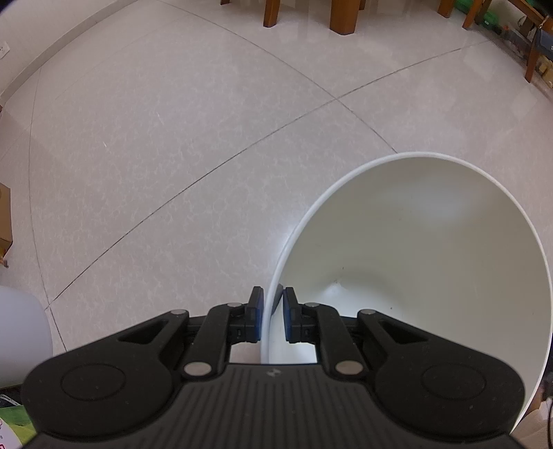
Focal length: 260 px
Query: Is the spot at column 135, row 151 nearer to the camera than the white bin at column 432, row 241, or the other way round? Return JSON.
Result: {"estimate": "white bin at column 432, row 241"}
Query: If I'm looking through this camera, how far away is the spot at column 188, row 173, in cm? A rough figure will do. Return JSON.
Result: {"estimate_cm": 44}
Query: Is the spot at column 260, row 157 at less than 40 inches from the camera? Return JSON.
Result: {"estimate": true}
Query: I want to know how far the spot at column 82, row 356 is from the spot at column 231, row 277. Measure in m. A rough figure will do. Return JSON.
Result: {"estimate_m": 0.33}
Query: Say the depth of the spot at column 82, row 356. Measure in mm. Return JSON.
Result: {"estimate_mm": 51}
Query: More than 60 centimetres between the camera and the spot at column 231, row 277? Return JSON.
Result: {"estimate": false}
